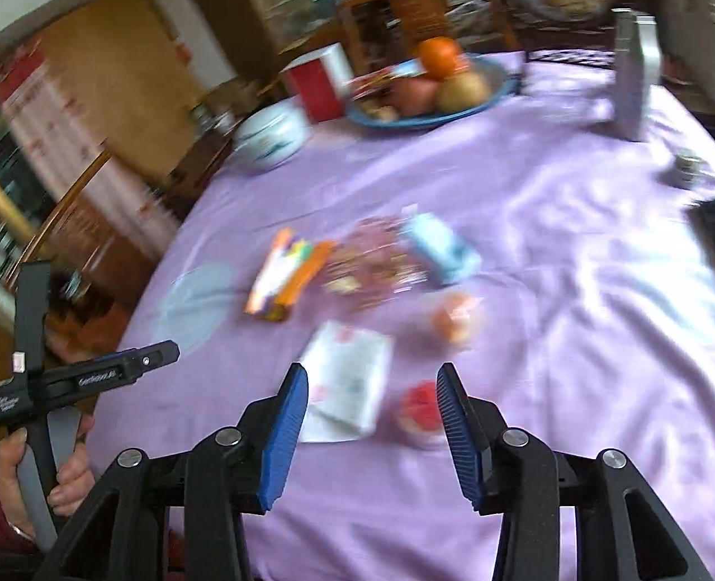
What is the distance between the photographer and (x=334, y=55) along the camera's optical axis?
550 mm

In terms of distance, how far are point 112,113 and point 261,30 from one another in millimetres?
1113

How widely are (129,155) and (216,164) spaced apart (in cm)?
57.9

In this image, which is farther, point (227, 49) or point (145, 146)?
point (227, 49)

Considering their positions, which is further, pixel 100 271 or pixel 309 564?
pixel 100 271

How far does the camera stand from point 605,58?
368 mm

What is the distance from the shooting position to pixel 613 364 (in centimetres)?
21.2

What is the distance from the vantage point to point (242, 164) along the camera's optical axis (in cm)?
64.5

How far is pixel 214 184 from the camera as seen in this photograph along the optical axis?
638 millimetres

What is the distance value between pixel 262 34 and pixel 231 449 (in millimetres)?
2543

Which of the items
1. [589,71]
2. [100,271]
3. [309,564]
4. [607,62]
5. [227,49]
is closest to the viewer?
[309,564]

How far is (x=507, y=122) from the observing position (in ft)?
1.434

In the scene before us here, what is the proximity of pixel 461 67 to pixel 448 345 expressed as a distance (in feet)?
1.515

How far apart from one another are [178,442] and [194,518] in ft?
1.097

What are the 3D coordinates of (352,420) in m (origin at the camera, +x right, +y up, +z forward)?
(-0.005, -0.102, 0.257)

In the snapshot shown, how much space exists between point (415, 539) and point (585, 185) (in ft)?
1.291

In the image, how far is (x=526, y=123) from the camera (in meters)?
0.422

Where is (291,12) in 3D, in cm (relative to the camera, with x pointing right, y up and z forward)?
(-63.1, 248.3, 230.7)

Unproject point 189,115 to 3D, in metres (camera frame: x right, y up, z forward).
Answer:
(-1.213, 1.236, 2.018)

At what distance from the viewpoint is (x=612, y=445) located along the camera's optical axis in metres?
0.179

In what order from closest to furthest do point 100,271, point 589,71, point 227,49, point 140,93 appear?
point 589,71 < point 100,271 < point 140,93 < point 227,49

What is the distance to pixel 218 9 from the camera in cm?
162.2

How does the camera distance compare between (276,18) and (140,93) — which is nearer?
(140,93)
